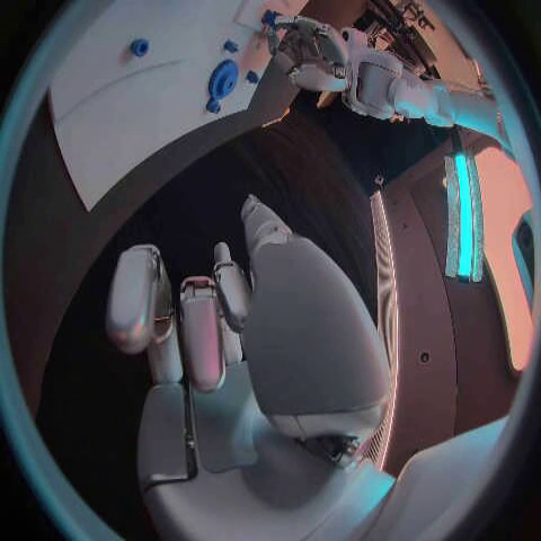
Please report the distance between the lens and point 349,239. Answer in feet. The camera depth at point 349,239 is 4.6 feet.
Estimate, in the real 3D scene, the distance from point 331,242 to point 384,195. Answer in feet. As the crow flies, point 331,242 to point 384,195 is 6.2 feet.
How far is point 331,242 from me, looking through this camera in feet? The camera depth at point 331,242 is 3.9 feet.
Give the depth of point 364,254 relative to the camera. Answer in feet. The camera sees point 364,254 at a depth of 5.1 feet.
Say which is more distant from the camera: point 361,229 or point 201,149. Looking at point 361,229 and point 201,149, the one further back is point 361,229.
whats closer to the camera point 384,195 or point 339,201 Comparing point 384,195 with point 339,201, the nearer to the camera is point 339,201.
Point 361,229 is how far from point 339,201 in feet? Going straight from point 339,201 to point 361,229 covers 1.5 feet.
